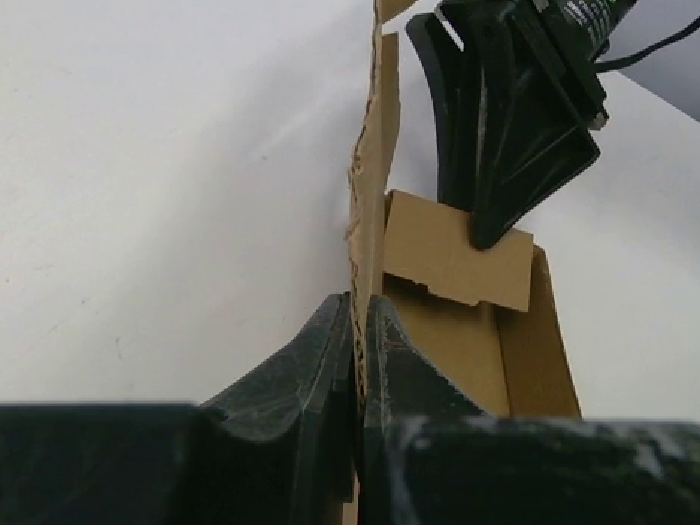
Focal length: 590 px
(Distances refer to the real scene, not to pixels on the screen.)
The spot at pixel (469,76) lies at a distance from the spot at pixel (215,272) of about 17 centimeters.
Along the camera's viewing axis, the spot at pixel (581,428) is 3 centimeters out.
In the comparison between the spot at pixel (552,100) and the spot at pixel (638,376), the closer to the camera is the spot at pixel (552,100).
